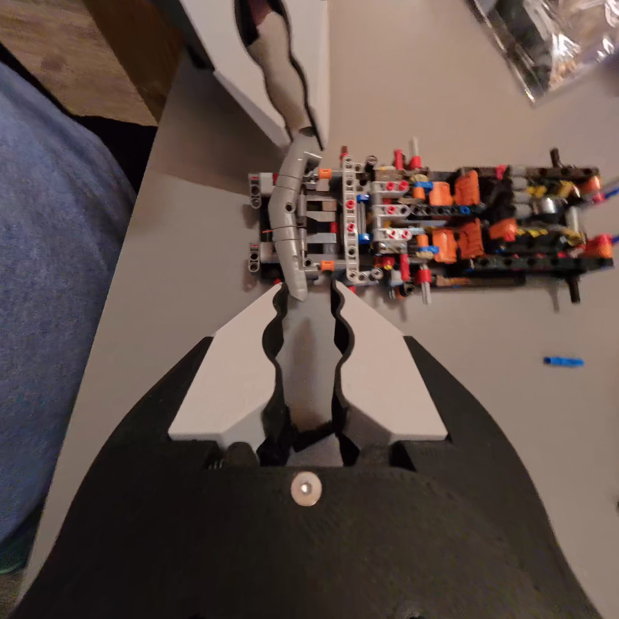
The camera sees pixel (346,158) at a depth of 7.0 in.
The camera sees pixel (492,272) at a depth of 7.3 in.
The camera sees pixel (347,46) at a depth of 8.9 in.
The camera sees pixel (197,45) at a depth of 5.4 in.
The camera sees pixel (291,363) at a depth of 7.3 in.
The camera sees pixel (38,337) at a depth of 5.9 in.
